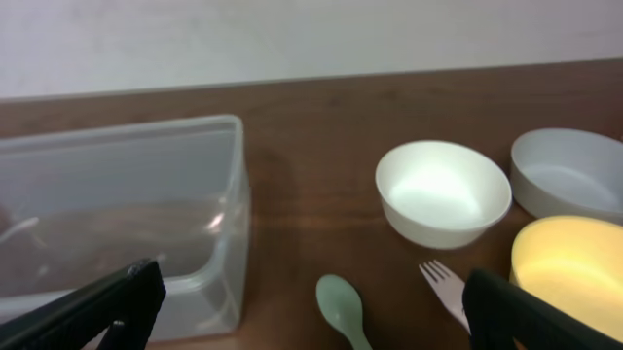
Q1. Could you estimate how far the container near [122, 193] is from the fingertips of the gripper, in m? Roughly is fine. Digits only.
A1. 0.33

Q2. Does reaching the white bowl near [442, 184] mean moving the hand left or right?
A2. right

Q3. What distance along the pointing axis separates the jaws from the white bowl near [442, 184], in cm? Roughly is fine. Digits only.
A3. 24

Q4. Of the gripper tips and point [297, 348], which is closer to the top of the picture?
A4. the gripper tips

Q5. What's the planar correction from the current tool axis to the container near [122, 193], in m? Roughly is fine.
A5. left by 0.21; down by 0.10

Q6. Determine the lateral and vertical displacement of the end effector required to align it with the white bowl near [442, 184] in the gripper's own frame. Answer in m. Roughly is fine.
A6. right by 0.15; down by 0.08

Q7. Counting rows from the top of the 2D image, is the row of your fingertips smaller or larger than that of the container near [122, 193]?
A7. larger

